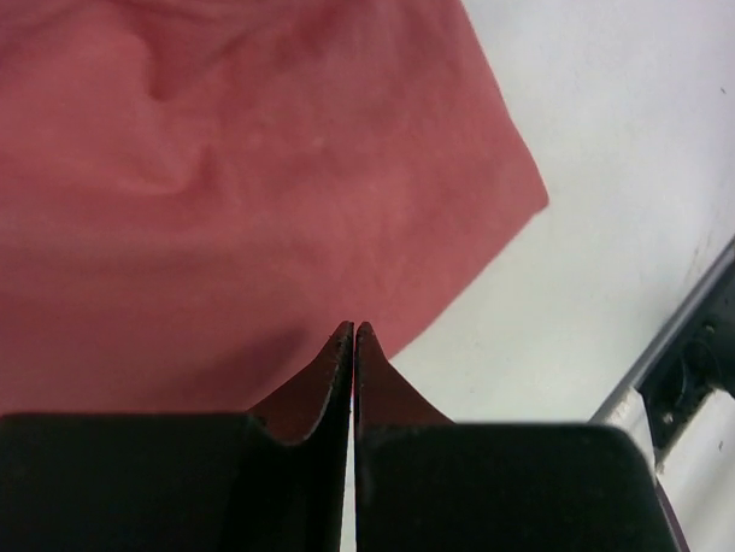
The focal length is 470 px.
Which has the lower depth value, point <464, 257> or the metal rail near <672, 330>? Point <464, 257>.
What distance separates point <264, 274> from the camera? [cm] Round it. About 17 centimetres.
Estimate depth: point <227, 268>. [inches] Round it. About 6 inches.
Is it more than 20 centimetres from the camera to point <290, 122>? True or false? False.
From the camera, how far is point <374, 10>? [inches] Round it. About 8 inches.
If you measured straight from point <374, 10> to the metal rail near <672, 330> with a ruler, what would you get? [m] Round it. About 0.37 metres.
